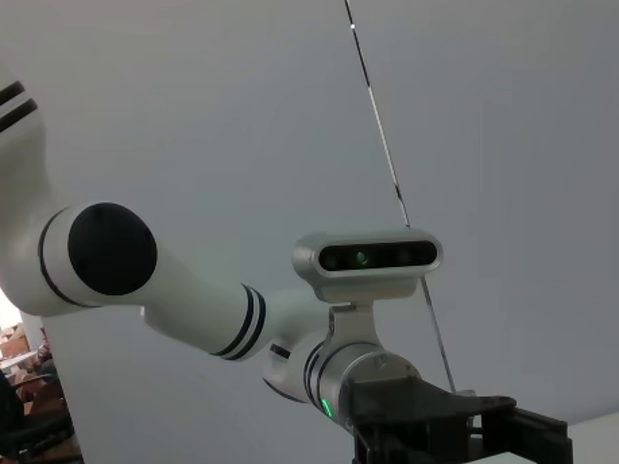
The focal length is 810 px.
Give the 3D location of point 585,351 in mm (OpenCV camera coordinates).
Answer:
(306, 132, 896)

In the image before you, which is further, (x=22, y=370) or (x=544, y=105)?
(x=22, y=370)

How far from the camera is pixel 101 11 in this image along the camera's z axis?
887mm

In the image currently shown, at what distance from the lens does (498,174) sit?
89.1cm

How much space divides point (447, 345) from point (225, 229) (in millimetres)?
276

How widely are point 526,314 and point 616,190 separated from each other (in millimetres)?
167

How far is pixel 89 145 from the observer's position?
890 mm

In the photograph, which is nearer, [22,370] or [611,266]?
[611,266]

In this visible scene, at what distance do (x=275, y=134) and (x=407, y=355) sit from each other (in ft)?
0.93

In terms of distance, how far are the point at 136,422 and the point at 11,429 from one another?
2507 mm

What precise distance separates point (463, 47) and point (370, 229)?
0.22 m

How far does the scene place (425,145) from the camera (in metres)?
0.89

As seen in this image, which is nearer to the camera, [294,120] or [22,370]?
[294,120]

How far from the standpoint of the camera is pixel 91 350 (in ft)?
2.92

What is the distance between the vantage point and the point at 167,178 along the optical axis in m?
0.89

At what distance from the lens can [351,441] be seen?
89.3 centimetres

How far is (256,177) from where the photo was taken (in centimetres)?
89.2

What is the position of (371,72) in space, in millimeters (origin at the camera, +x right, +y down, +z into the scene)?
(67, -173, 888)

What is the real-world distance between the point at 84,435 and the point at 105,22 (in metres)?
0.44

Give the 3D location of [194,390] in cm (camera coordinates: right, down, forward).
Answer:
(-12.5, 17.3, 89.3)

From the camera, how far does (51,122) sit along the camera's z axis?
887 mm
